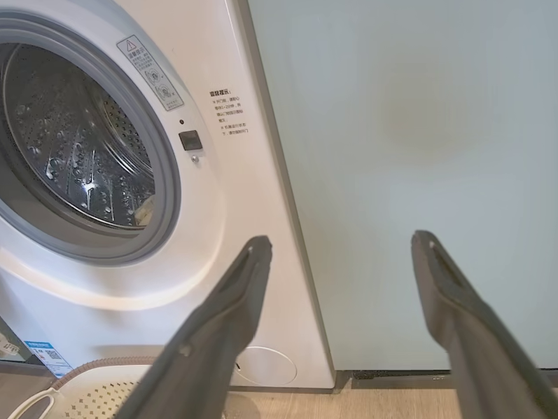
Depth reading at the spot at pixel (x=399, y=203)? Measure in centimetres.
approx. 37.4 centimetres
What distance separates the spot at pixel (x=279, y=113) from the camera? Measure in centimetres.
approx. 35.8 centimetres
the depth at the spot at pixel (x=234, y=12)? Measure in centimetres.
approx. 31.7 centimetres
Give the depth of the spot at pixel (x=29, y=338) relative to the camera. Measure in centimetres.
approx. 73.1 centimetres
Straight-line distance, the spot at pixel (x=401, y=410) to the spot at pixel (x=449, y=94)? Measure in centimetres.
approx. 51.8 centimetres
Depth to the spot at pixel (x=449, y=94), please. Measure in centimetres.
approx. 30.1 centimetres
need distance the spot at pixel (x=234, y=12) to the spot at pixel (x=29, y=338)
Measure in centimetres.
approx. 73.2 centimetres
